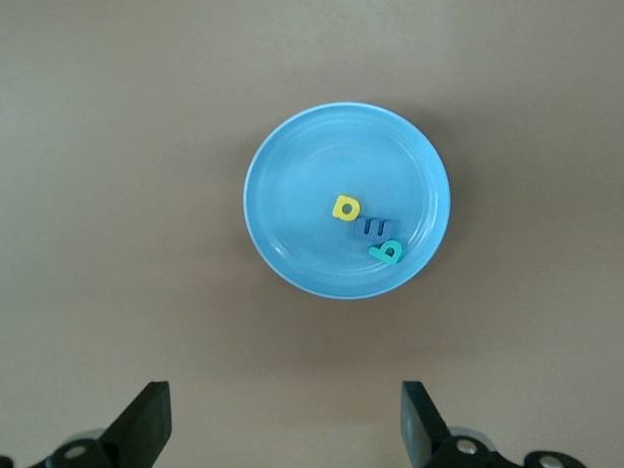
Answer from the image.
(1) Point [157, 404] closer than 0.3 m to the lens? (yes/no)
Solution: yes
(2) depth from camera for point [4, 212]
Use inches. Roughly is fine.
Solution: That's 17 in.
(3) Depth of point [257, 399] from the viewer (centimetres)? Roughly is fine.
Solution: It's about 51 cm away.
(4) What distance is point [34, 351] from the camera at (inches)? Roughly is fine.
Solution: It's about 20 in away.
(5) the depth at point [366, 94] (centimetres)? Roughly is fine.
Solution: Around 36 cm.
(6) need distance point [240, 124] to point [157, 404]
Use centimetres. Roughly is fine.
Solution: Straight line: 30 cm.
